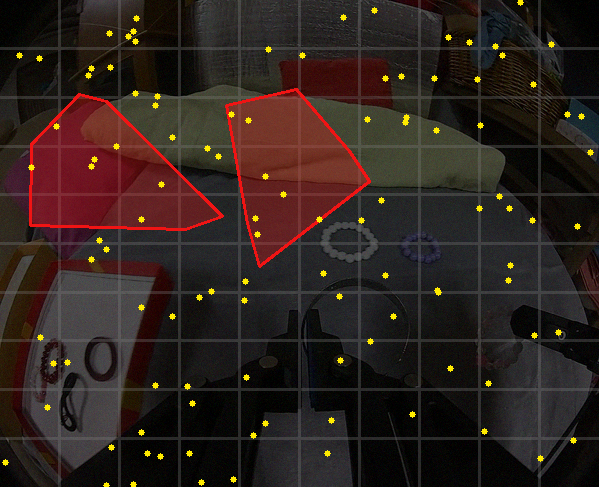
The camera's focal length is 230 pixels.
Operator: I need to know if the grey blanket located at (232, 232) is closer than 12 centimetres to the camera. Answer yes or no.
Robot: no
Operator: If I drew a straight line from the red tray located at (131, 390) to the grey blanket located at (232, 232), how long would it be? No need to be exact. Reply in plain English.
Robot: As the crow flies, the red tray located at (131, 390) to the grey blanket located at (232, 232) is 21 centimetres.
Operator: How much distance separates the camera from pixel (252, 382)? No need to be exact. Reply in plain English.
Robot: Measured from the camera, pixel (252, 382) is 7 centimetres away.
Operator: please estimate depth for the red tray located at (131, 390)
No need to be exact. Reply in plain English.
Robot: The range from the camera to the red tray located at (131, 390) is 12 centimetres.
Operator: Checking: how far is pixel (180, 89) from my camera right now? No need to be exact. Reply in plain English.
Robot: In this image, the depth of pixel (180, 89) is roughly 64 centimetres.
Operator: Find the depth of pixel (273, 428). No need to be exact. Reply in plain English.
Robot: The estimated depth of pixel (273, 428) from the camera is 13 centimetres.
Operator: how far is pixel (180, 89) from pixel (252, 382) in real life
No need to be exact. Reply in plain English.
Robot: Measured in 3D, the distance from pixel (252, 382) to pixel (180, 89) is 102 centimetres.
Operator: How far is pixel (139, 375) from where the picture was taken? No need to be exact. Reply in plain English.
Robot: The scene depth at pixel (139, 375) is 14 centimetres.
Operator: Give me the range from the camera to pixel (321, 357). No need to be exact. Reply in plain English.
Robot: The camera sees pixel (321, 357) at a depth of 8 centimetres.
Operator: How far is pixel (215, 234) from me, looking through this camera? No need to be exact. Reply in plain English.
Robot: Measured from the camera, pixel (215, 234) is 27 centimetres away.
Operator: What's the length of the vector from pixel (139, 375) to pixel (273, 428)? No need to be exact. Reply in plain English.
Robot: Measured point to point, pixel (139, 375) and pixel (273, 428) are 12 centimetres apart.
